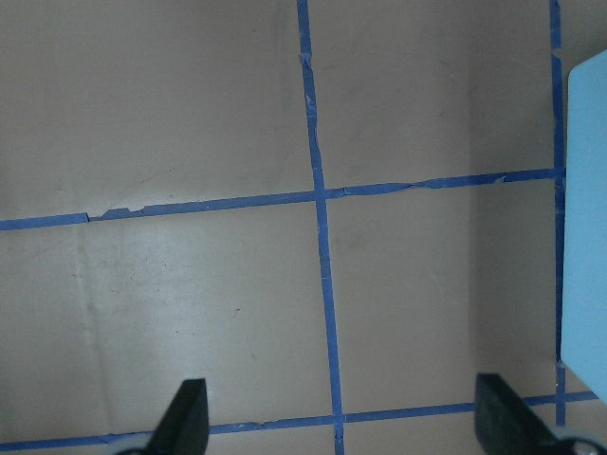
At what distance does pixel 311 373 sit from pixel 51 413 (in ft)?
0.921

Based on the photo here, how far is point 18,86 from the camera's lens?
1.360ft

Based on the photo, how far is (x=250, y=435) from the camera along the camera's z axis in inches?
18.56

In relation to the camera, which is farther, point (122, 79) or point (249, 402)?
point (249, 402)

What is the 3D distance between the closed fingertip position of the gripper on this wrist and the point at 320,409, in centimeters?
33.7

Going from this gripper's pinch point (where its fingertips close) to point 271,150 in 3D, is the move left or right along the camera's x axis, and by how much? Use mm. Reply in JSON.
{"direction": "left", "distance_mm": 47}

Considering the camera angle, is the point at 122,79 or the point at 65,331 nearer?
the point at 122,79

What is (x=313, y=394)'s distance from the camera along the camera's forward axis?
1.525ft

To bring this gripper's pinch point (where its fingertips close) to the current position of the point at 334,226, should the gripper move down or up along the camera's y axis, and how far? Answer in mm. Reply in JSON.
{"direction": "up", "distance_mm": 58}

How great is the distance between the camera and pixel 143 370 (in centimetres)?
45.9

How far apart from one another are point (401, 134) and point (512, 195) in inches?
5.02

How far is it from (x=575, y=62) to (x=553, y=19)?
0.046m

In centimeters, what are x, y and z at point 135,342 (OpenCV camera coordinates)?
(-18.1, 12.3, 45.5)

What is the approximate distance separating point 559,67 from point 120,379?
540mm

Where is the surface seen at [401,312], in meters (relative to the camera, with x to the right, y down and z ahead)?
(0.095, 0.091, 0.452)

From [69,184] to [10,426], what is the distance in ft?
0.894

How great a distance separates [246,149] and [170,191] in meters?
0.086

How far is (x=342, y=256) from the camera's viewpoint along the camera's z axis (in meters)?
0.443

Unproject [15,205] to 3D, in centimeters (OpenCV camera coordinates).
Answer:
(-29.0, -1.9, 43.1)

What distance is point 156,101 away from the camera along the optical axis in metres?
0.419

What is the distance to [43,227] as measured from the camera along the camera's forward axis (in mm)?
435

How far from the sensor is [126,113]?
420mm

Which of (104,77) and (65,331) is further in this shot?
(65,331)

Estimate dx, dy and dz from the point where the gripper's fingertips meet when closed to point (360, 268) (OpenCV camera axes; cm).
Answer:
(4.2, -1.5, 28.6)

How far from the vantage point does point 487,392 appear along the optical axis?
13.4 cm
